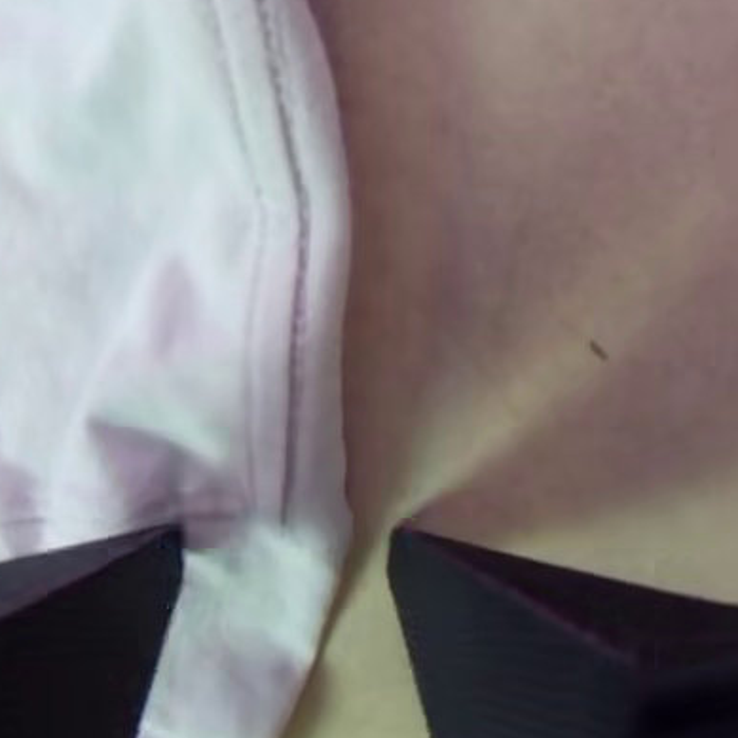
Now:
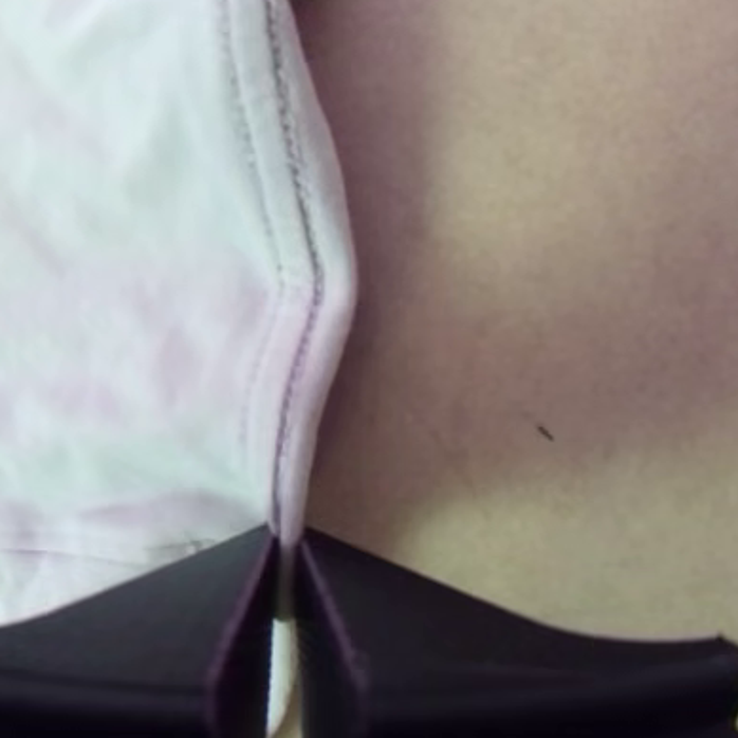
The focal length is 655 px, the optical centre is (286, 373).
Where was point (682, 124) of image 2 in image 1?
[732, 1]
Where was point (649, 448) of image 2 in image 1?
[711, 365]
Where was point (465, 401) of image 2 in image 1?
[506, 317]
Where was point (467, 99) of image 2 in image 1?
out of view
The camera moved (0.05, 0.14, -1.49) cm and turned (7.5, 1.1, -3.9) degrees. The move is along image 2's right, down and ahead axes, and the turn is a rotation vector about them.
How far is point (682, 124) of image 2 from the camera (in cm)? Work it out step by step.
In image 1: (732, 1)
Lens distortion: too large to triangulate
Estimated depth ≈ 8.8 cm
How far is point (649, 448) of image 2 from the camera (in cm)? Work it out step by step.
In image 1: (711, 365)
Lens distortion: too large to triangulate
Estimated depth ≈ 10.2 cm
